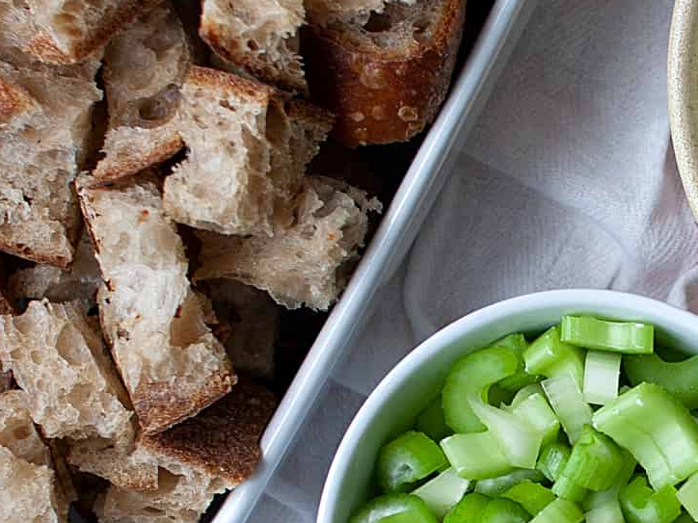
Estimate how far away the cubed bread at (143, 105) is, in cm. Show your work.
Opposite edges: (153, 11), (138, 174)
True span ~ 3.3 cm
Apparent span = sqrt((153 - 138)**2 + (174 - 11)**2) = 164 px
Focal length ~ 2770 px
Distance = focal length * true span / apparent span = 2770 * 3.3 / 164 = 55.7 cm
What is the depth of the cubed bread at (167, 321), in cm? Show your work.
Opposite edges: (83, 179), (182, 421)
True span ~ 5.2 cm
Apparent span = sqrt((182 - 83)**2 + (421 - 179)**2) = 261 px
Distance = focal length * true span / apparent span = 2770 * 5.2 / 261 = 55.2 cm
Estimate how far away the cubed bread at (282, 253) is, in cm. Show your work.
Opposite edges: (201, 235), (347, 280)
True span ~ 3.1 cm
Apparent span = sqrt((347 - 201)**2 + (280 - 235)**2) = 153 px
Distance = focal length * true span / apparent span = 2770 * 3.1 / 153 = 56.1 cm
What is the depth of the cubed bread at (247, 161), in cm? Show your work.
Opposite edges: (261, 83), (202, 232)
True span ~ 3.1 cm
Apparent span = sqrt((261 - 202)**2 + (232 - 83)**2) = 160 px
Distance = focal length * true span / apparent span = 2770 * 3.1 / 160 = 53.7 cm
